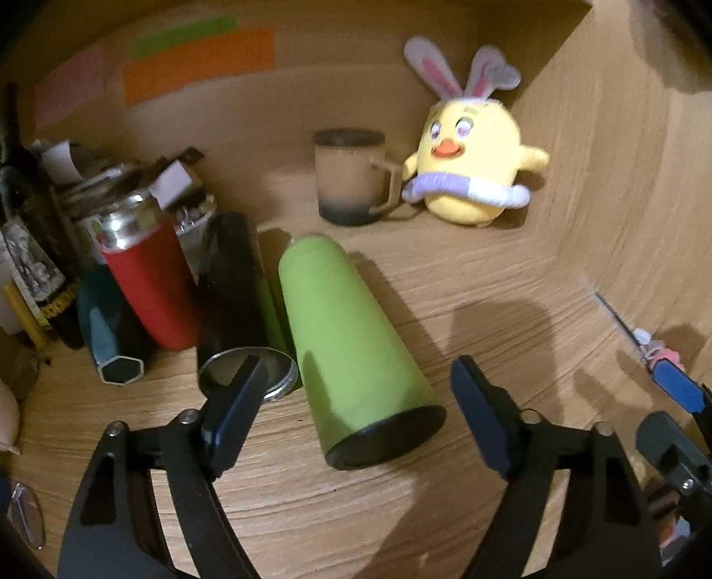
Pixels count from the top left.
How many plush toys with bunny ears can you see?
There is one plush toy with bunny ears.
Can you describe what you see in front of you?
I'm looking at a wooden surface with wooden walls around it, and my gripper's two dark jaws are in the foreground. A green tumbler-like object lies between the jaws, with a red bottle, a black cylinder and a cluttered pile to the left. At the back are a brown and black mug and a yellow chick plush with bunny ears, and colored paper strips are stuck to the back wall.
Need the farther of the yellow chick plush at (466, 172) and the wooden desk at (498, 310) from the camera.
the yellow chick plush
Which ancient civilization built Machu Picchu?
The Inca civilization built Machu Picchu in the 15th century.
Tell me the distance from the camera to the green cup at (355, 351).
5.3 inches
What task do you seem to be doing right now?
Reaching to grasp the green tumbler-like object.
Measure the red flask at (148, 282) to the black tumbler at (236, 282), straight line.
2.6 inches
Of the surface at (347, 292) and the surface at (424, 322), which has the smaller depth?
the surface at (347, 292)
